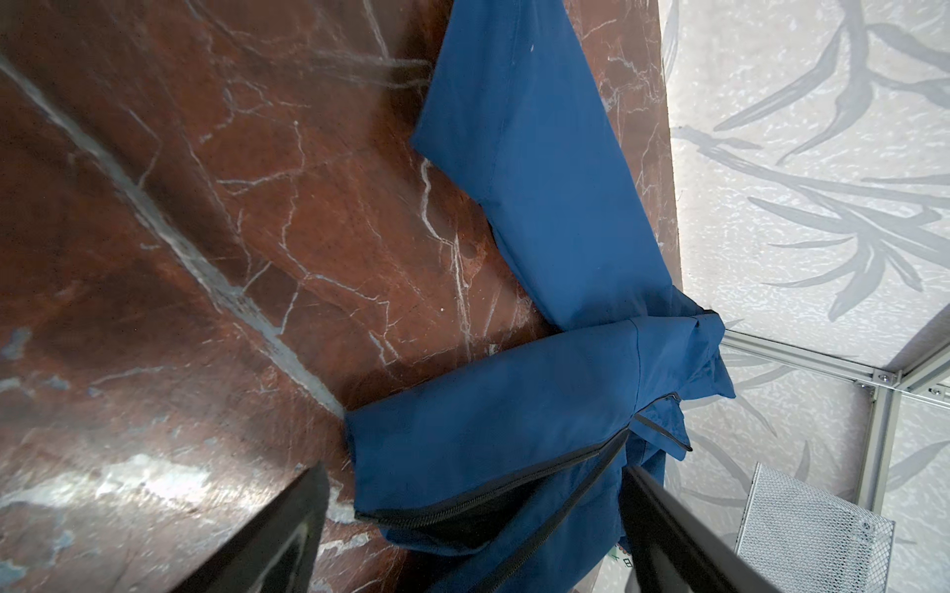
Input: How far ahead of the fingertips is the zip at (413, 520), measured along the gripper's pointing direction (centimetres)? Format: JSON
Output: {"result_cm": 3.8}
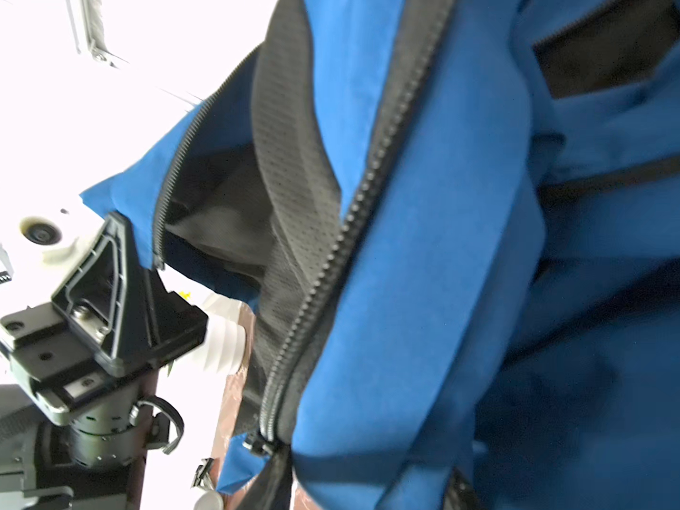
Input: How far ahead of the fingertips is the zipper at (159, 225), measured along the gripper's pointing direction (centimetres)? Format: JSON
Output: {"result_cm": 10.7}
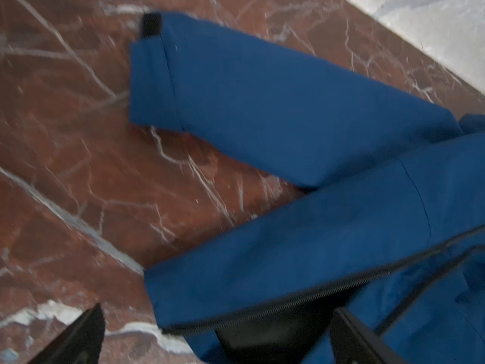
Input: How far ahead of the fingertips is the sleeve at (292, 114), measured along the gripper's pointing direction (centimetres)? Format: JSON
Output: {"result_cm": 22.6}
